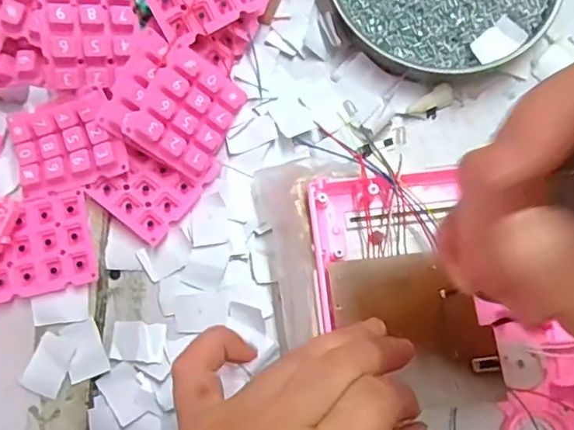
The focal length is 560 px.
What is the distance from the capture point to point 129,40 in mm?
295

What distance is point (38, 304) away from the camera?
293 mm

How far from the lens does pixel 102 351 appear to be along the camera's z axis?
29.3cm

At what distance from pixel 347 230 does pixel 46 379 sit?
171 mm

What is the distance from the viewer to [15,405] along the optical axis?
0.284 m

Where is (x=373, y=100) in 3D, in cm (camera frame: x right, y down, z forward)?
(4.9, -6.5, 32.0)

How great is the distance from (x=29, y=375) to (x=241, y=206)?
0.456ft

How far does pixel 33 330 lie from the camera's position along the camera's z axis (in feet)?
0.962

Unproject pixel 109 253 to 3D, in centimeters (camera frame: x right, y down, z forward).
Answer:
(-9.7, 2.1, 30.7)

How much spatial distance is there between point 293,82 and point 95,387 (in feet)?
0.656

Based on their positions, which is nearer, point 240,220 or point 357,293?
point 357,293

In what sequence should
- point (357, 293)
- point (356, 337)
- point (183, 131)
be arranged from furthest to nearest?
point (183, 131) → point (357, 293) → point (356, 337)

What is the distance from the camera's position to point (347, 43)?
335 millimetres

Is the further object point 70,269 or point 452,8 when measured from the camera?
point 452,8

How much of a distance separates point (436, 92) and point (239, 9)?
12.1 cm

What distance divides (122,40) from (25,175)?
3.41 inches

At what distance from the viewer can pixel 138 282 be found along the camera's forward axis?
0.308 m

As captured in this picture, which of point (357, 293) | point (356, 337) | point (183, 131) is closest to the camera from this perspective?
point (356, 337)

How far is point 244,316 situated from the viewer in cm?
29.8

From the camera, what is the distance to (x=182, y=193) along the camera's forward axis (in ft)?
1.021

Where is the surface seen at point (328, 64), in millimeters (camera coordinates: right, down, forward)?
(25, -89, 334)

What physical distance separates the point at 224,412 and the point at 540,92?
0.156 m
